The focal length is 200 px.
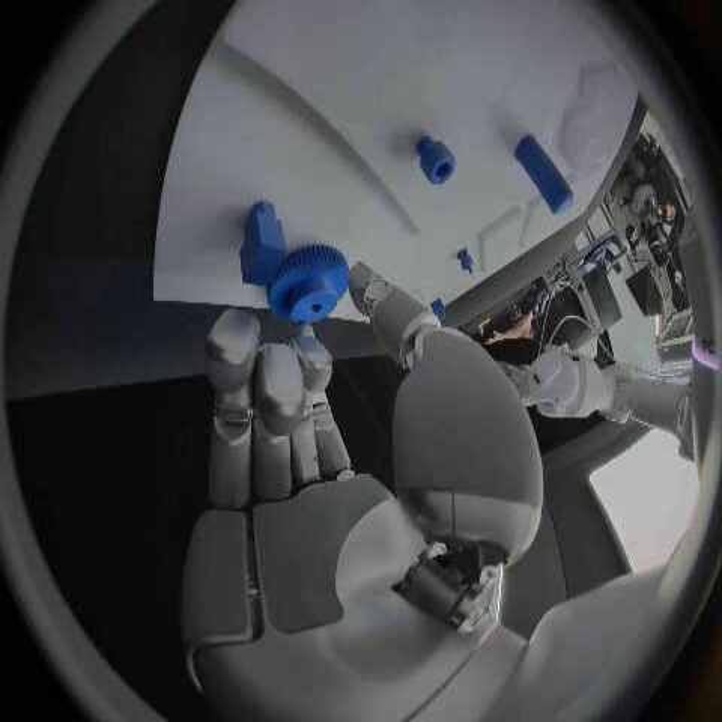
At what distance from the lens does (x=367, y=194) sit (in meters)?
0.10

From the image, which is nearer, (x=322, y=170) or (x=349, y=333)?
(x=322, y=170)

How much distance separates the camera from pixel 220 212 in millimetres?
71

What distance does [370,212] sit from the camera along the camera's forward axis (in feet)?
0.36

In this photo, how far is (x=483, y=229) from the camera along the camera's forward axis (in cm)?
16.1

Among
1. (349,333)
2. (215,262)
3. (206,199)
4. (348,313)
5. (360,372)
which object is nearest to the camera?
(206,199)

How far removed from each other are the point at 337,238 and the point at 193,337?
0.14 metres

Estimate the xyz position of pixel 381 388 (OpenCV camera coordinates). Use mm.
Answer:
(132, 116, 1021)

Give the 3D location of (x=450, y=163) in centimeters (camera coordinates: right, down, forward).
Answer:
(3.8, -6.2, 6.0)

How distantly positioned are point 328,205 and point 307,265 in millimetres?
30

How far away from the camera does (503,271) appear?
0.31m

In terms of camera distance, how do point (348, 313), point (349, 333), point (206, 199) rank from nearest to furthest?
1. point (206, 199)
2. point (348, 313)
3. point (349, 333)

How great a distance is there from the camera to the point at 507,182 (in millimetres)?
106

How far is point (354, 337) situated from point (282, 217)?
232mm

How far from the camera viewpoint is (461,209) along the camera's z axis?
12.3 cm

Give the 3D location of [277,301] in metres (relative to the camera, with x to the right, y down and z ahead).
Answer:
(-0.051, -0.031, 0.124)

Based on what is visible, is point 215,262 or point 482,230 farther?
point 482,230

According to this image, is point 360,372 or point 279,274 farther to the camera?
point 360,372

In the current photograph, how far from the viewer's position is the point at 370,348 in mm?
426

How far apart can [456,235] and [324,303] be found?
0.13 m

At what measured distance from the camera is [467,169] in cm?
8.7

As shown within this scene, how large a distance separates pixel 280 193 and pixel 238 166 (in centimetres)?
2.3
